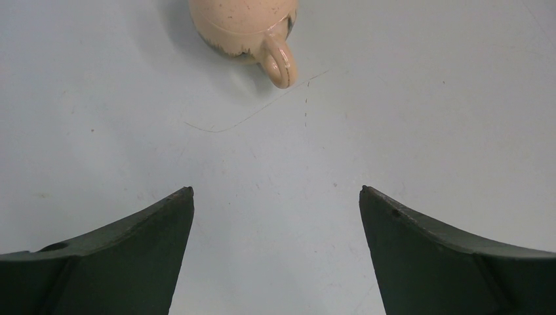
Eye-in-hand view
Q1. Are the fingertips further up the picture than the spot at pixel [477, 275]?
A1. yes

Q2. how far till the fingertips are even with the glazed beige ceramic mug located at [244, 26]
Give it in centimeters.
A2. 15.3

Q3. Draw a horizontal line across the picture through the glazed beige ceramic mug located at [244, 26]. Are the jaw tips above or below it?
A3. below

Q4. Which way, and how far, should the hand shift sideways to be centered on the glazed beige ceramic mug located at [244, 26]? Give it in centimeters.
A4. left: 2.8

